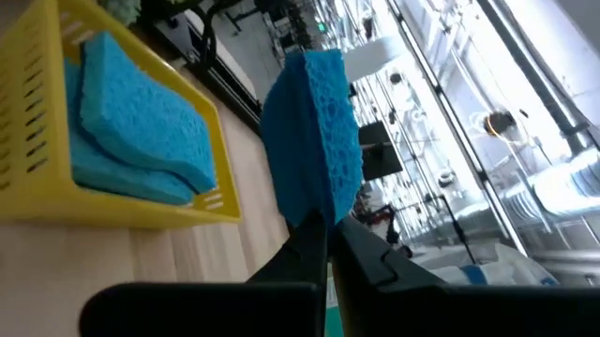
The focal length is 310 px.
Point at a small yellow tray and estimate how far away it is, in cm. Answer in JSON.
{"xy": [142, 211], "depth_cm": 14.5}
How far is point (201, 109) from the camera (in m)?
0.258
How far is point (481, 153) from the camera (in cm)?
374.0
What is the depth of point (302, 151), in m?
0.101
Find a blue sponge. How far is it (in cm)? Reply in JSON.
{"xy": [314, 132], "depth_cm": 9.5}
